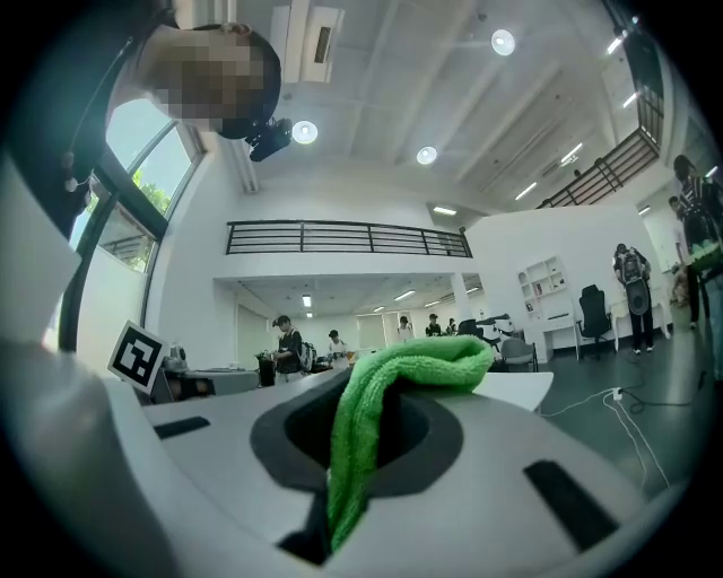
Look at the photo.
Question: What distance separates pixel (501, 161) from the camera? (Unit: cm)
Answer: Depth: 371.6 cm.

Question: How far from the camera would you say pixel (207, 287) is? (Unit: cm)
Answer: Maybe 222.1 cm.

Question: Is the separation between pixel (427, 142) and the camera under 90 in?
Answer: No

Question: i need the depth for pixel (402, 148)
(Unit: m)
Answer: Maybe 3.884 m.

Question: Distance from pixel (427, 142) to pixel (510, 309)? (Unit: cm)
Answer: Somewhere around 467.9 cm.

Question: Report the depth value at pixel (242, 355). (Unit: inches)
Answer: Roughly 131.9 in from the viewpoint.

